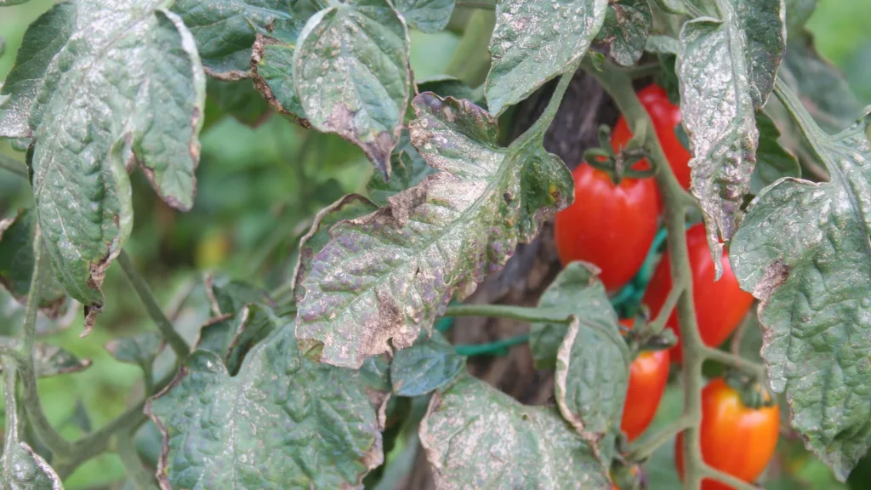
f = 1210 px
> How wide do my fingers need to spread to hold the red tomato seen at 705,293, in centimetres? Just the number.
3.1
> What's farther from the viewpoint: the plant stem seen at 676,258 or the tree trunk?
tree trunk
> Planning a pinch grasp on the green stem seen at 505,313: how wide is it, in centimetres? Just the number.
0.4
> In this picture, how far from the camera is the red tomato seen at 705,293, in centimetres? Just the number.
40.7
